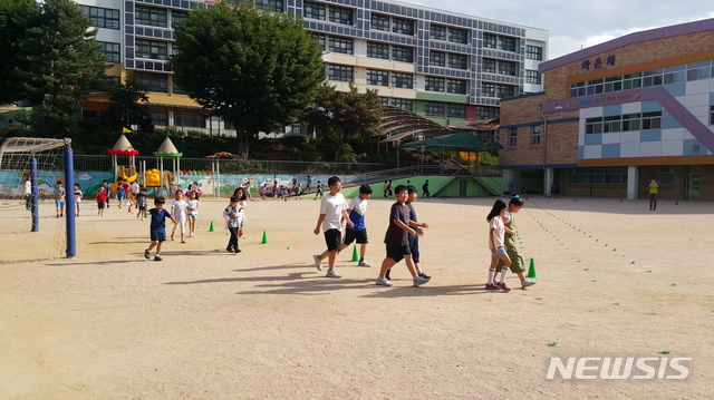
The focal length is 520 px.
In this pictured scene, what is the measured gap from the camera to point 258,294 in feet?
26.0

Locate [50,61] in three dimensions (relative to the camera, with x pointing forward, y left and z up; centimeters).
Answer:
(3906, 2309, 1043)

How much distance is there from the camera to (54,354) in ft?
17.2

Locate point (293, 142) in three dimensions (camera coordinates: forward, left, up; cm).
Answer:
(5109, 622, 572)

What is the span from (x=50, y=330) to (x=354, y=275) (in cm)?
489

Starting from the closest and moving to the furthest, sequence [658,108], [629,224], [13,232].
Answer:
[13,232] < [629,224] < [658,108]

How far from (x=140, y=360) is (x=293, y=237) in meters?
10.1

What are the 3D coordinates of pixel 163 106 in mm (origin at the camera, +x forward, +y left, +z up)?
(50406, 18833, 9118)

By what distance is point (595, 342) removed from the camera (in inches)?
220

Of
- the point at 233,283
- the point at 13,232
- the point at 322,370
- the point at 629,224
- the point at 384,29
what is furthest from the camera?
the point at 384,29

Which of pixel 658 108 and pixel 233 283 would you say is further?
pixel 658 108

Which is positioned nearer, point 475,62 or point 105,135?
point 105,135

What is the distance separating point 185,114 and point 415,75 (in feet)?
93.2

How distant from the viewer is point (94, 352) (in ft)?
17.4

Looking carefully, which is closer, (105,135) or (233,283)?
(233,283)

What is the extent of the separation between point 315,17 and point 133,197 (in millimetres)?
38678

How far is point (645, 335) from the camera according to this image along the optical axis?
5801 millimetres

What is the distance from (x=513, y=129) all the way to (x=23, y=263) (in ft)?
147

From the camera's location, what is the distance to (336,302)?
7.41 metres

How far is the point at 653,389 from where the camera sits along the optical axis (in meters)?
4.43

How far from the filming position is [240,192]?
41.1 feet

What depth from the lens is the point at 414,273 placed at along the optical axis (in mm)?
8383

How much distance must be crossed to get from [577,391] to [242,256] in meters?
8.43
